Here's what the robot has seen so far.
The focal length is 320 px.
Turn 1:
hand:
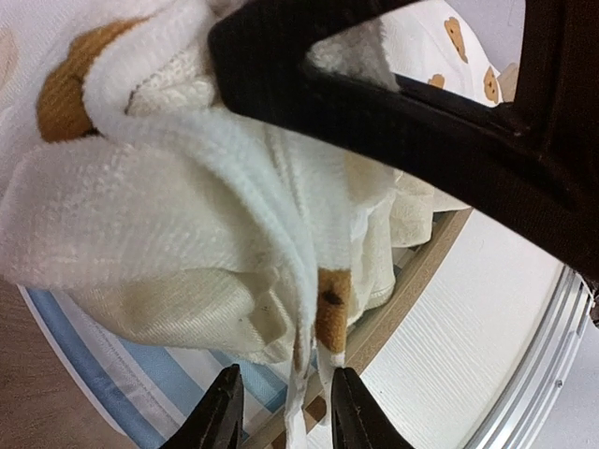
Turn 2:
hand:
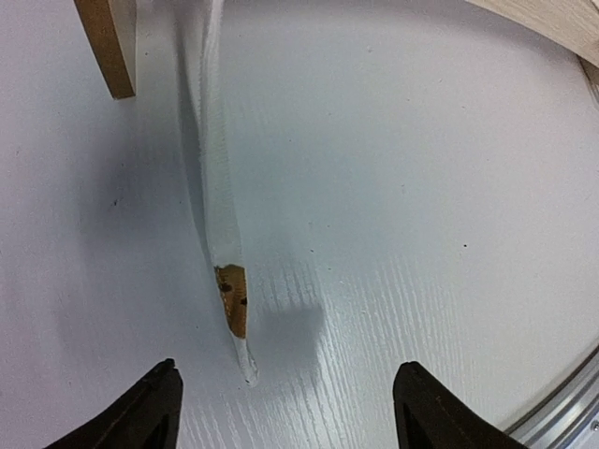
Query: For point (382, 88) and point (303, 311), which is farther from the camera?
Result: point (382, 88)
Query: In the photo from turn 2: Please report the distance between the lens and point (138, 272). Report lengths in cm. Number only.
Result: 13.7
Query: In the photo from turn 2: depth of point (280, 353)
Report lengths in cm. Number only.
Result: 14.4
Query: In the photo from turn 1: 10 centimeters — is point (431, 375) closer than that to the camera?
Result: no
